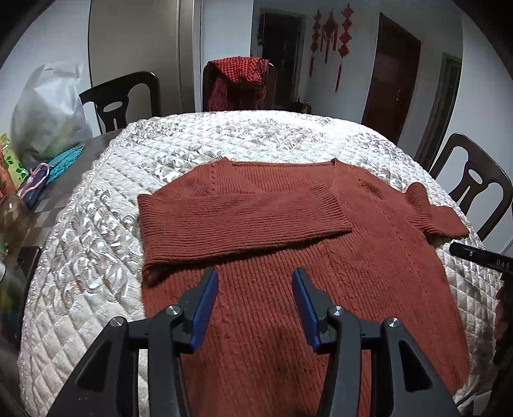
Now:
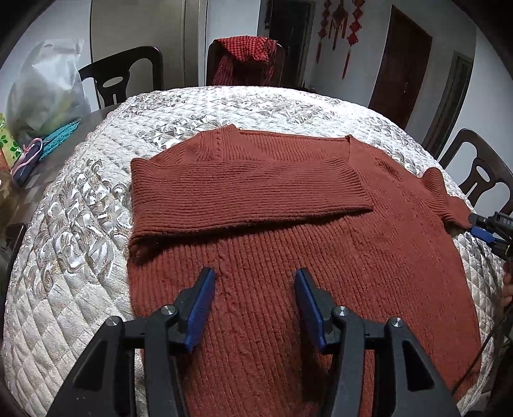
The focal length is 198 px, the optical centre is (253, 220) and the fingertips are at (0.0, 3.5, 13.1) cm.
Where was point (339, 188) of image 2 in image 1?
[319, 214]
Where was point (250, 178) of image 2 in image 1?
[240, 211]
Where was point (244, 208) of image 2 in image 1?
[234, 238]
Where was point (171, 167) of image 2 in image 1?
[172, 202]
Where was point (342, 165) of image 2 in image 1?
[324, 191]
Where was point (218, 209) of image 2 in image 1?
[214, 240]
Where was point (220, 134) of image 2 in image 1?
[214, 168]
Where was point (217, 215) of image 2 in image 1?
[213, 245]
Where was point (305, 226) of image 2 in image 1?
[287, 251]
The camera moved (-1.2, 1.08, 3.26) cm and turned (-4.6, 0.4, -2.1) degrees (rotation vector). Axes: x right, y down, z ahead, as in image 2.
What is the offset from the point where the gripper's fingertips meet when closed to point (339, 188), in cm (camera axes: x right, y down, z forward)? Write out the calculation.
Same point in image 1: (319, 214)
Lens distortion: too large to triangulate
Estimated depth ≈ 18.8 cm
Right of the camera ≈ 8.8 cm
Down from the camera ≈ -3.3 cm
From the fingertips = (right, down, depth) − fingertips = (8.8, -3.3, 18.8) − (0.0, 3.5, 13.1) = (8.8, -6.8, 5.7) cm
Between the fingers? no
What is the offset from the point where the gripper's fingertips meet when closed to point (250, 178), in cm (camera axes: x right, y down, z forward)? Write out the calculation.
Same point in image 1: (240, 211)
Lens distortion: small
Corrected for the turn = (240, 211) rotated by (4.6, -0.4, 2.1) degrees = (239, 194)
Disparity in y = 194 − 178 = 16 px
Pixels from centre = 194 − 220 = -26 px
Depth = (focal length × move down − pixels from centre × move ahead) / disparity = (198 × 1.08 − (-26) × 3.26) / 16 = (213.84 − (-84.76)) / 16 = 298.6 / 16 = 18.7 cm
Right of the camera = (x − centre x) × depth / focal length = (250 − 253) × 18.7 / 198 = -0.3 cm
Down from the camera = (y − centre y) × depth / focal length = (178 − 220) × 18.7 / 198 = -4.0 cm
From the fingertips = (right, down, depth) − fingertips = (-0.3, -4.0, 18.7) − (0.0, 3.5, 13.1) = (-0.3, -7.5, 5.6) cm
Between the fingers? no
